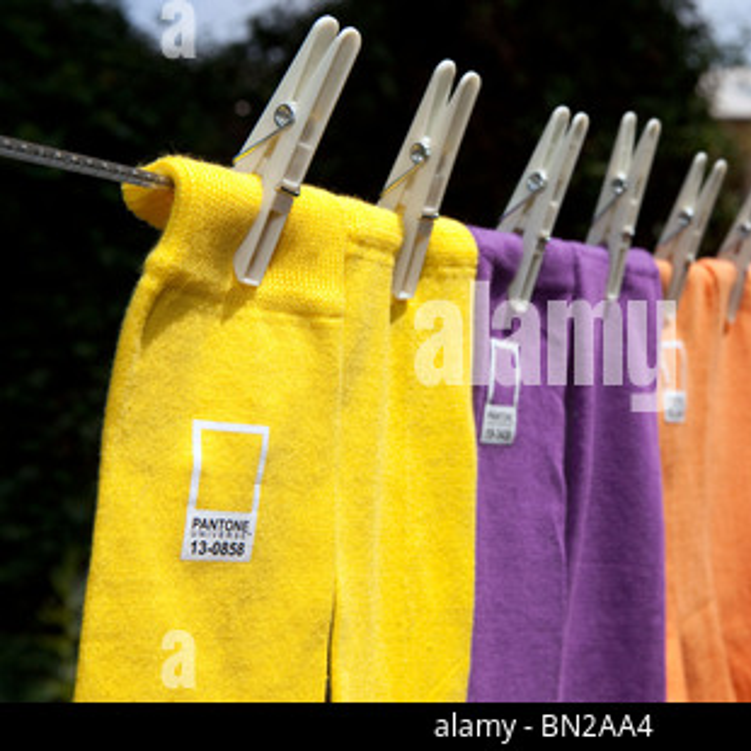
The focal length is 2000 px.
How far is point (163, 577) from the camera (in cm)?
62.3
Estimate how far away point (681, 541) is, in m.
0.858
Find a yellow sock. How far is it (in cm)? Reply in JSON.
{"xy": [221, 454], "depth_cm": 63.6}
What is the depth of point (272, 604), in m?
0.648
